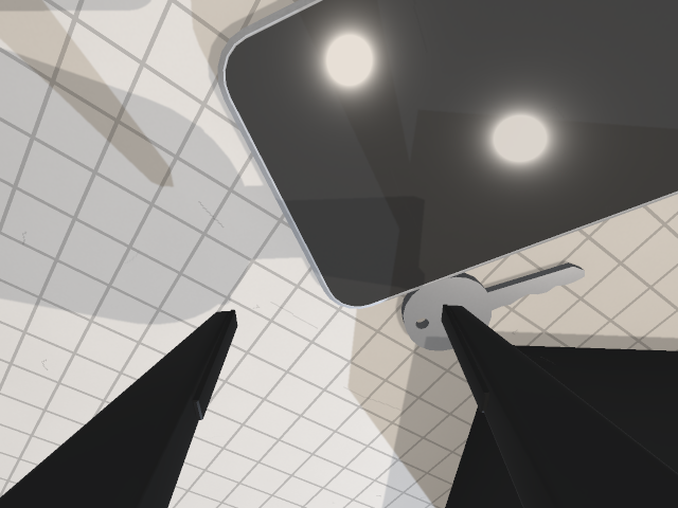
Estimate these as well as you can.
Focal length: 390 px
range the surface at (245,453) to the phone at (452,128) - 13.3 cm.
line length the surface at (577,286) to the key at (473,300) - 3.3 cm.
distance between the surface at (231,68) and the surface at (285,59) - 1.1 cm.
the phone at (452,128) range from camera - 8.7 cm.
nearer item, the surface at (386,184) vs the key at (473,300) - The surface at (386,184).
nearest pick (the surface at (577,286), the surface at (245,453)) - The surface at (577,286).
